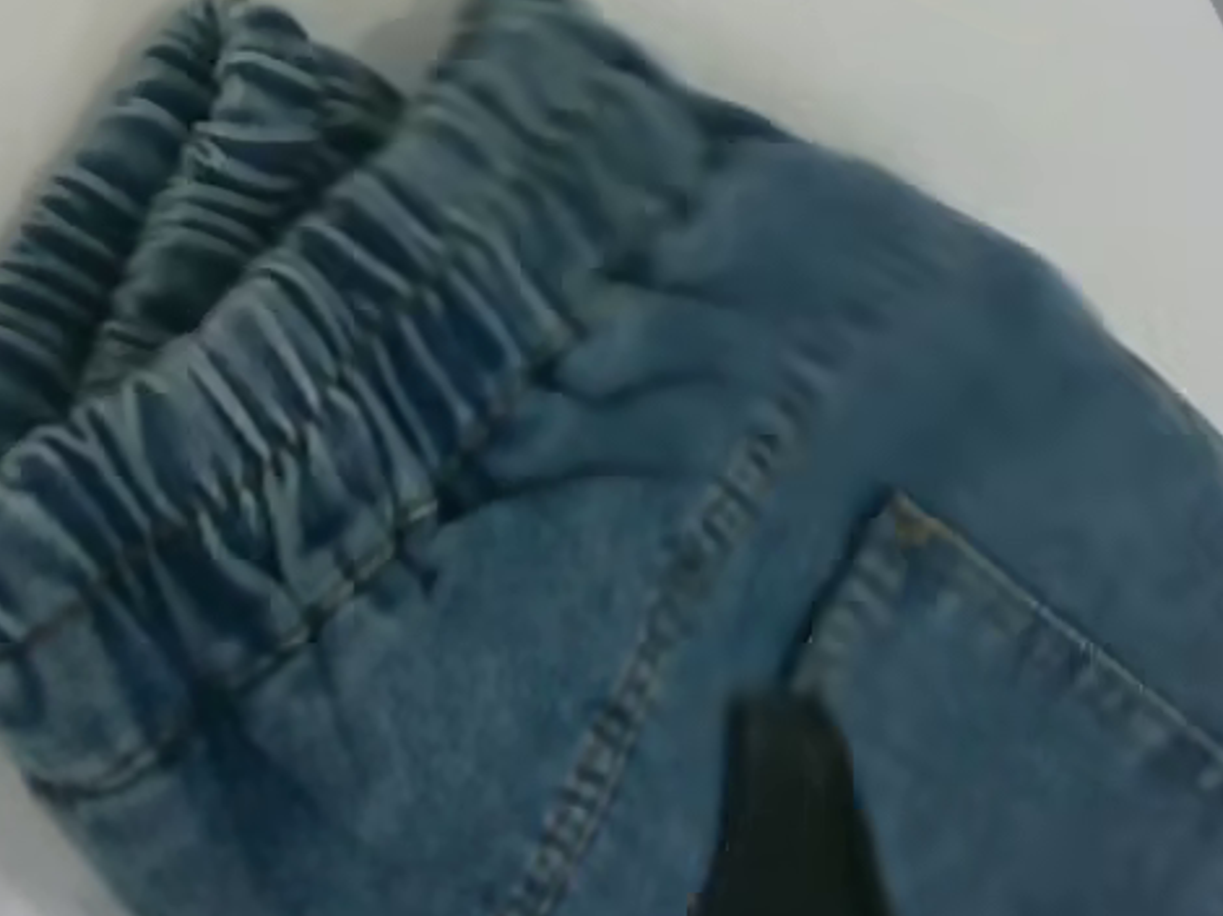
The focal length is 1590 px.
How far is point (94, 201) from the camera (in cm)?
22.3
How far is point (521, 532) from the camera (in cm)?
24.7
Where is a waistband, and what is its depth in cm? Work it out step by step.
Pixel: (279, 292)
Edge pixels: (67, 164), (437, 477)
Span in pixels = √((437 − 67)² + (477 − 164)²) = 485 px
Real span ≈ 6.8 cm
Depth = focal length × real span ÷ span in pixels = 1590 × 6.8 ÷ 485 = 22.3 cm
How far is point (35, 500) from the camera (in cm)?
19.5
